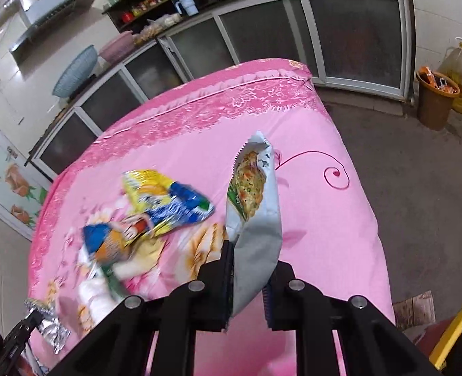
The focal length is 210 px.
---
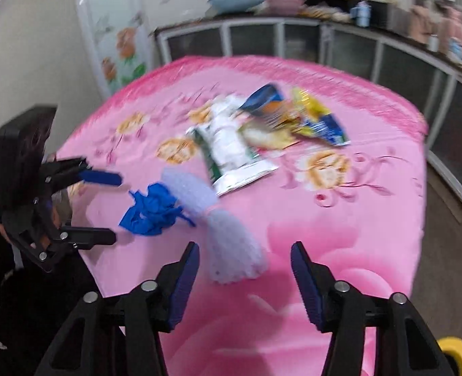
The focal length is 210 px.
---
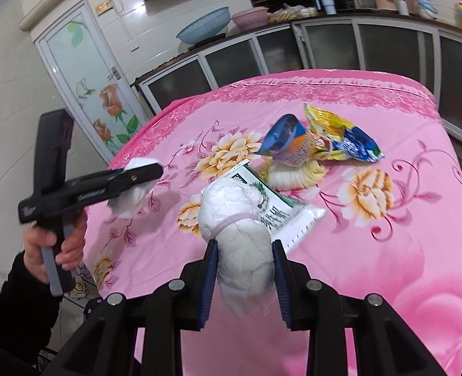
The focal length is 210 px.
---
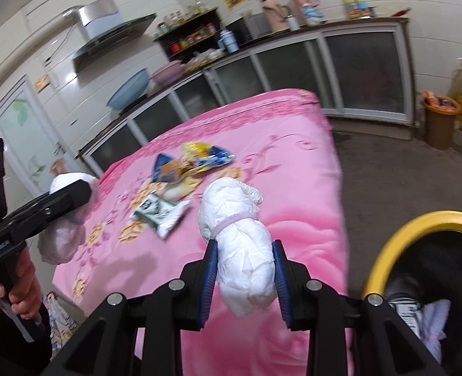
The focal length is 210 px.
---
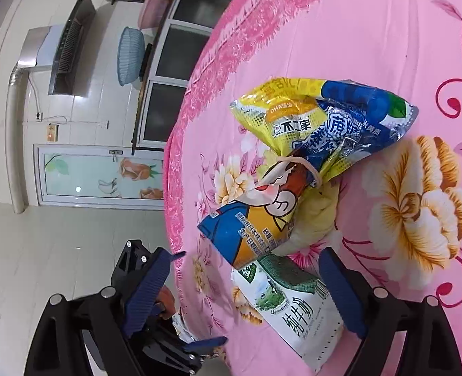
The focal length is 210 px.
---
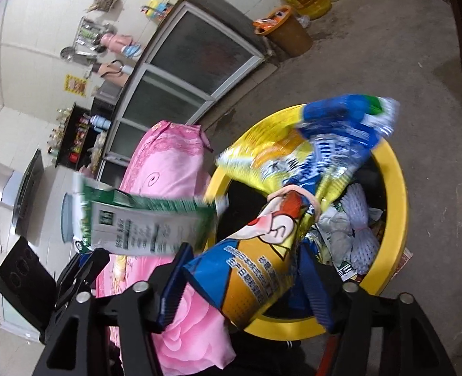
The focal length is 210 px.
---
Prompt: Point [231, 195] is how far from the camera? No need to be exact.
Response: 32 centimeters

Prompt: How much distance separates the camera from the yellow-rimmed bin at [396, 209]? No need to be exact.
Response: 12 centimeters

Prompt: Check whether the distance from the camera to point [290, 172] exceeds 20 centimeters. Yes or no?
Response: no

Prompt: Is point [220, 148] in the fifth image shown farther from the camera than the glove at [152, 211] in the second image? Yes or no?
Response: yes

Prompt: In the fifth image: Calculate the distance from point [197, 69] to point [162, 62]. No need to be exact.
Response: 96 centimeters

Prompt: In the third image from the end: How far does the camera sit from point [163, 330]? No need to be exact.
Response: 5 centimeters

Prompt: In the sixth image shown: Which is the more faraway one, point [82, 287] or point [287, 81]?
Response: point [287, 81]

